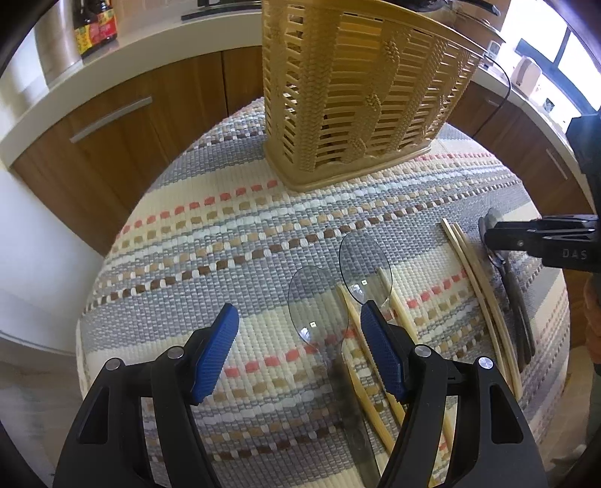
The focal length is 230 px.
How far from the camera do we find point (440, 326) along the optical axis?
0.143 m

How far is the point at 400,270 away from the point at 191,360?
0.478 ft

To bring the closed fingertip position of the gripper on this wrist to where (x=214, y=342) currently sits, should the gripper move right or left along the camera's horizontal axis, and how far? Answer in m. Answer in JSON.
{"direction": "left", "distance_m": 0.035}

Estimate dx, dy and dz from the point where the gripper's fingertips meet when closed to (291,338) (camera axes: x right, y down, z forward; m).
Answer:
(-0.005, 0.020, 0.003)

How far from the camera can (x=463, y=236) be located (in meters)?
0.174

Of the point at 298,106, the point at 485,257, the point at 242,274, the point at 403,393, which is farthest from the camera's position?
the point at 485,257

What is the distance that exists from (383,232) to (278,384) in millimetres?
130

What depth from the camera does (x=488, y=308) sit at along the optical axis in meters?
0.150

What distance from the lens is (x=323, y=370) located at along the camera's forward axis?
12.7 centimetres

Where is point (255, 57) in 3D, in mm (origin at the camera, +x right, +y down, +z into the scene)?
(-59, -254, 223)

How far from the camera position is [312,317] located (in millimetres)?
140

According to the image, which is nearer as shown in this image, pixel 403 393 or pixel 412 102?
pixel 403 393

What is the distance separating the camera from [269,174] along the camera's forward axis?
184 mm

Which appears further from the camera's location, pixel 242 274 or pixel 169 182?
pixel 169 182

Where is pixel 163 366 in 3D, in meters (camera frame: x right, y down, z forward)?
(-0.049, 0.042, 0.064)

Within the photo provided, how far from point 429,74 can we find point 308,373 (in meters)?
0.212

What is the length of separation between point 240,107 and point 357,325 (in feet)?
1.091

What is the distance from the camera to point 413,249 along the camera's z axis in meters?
0.166

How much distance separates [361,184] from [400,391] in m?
0.164

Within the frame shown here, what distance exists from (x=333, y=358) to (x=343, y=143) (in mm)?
143

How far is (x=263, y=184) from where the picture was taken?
0.587ft

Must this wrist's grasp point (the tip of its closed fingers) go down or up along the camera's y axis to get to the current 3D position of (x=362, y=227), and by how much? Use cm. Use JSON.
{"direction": "up", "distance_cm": 5.1}

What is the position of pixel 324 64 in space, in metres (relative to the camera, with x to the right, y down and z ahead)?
(0.012, -0.090, 0.086)

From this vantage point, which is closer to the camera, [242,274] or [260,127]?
[242,274]

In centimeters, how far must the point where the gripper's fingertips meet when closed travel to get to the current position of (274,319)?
1.9

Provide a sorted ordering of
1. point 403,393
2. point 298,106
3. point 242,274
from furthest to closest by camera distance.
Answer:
point 242,274 → point 298,106 → point 403,393

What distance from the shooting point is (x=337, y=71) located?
0.092m
